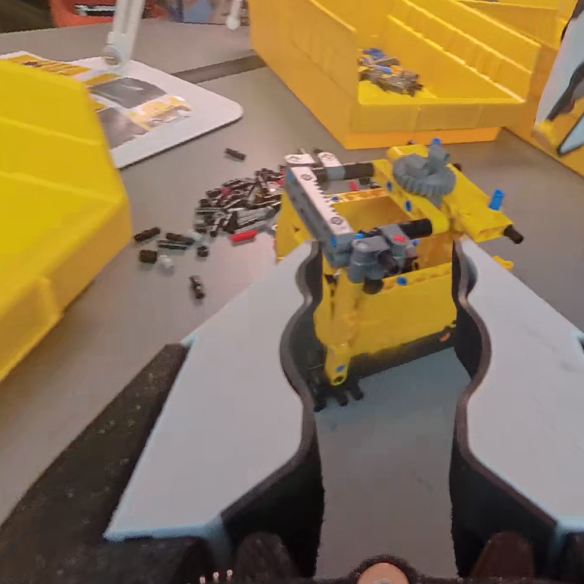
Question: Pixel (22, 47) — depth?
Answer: It's about 52.4 centimetres away.

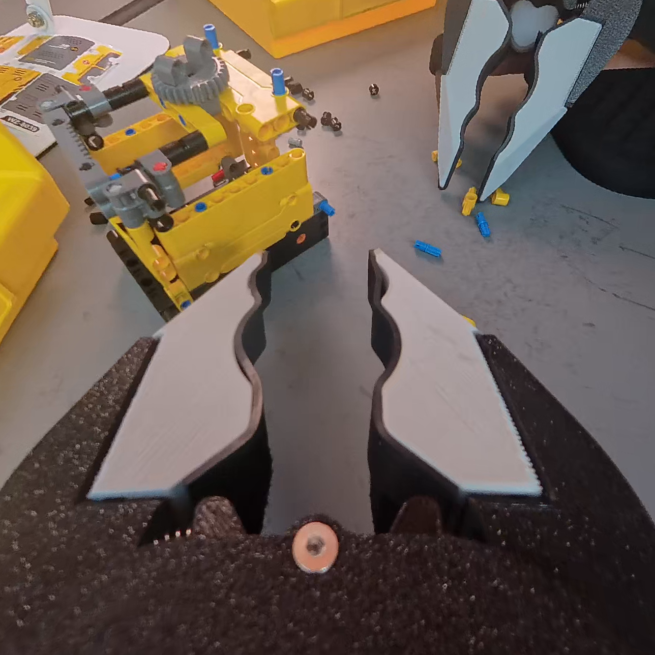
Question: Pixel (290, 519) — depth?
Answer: It's about 16.7 centimetres away.

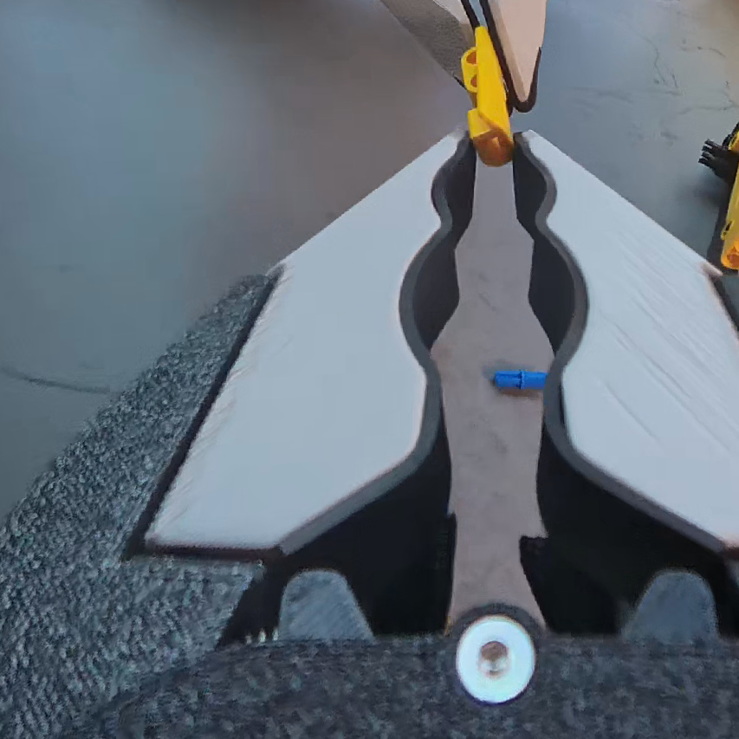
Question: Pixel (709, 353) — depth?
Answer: It's about 7.9 centimetres away.

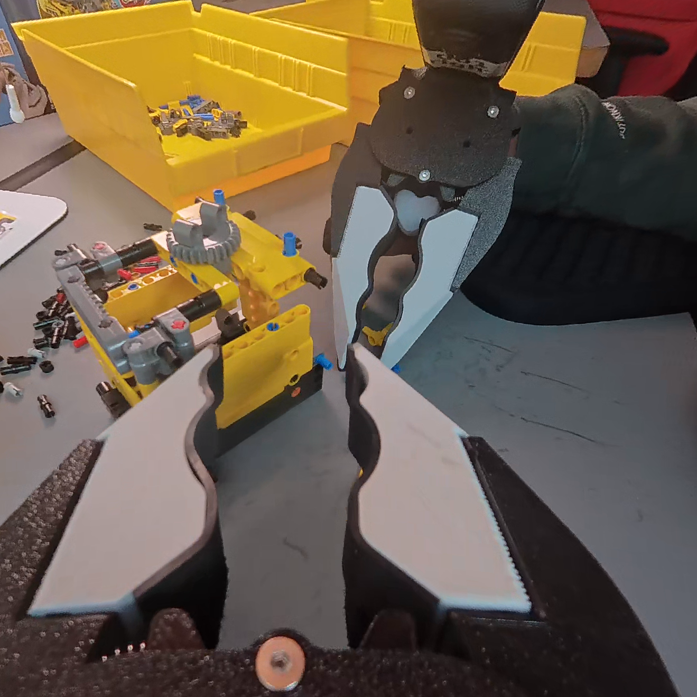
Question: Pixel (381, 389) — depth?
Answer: It's about 11.3 centimetres away.

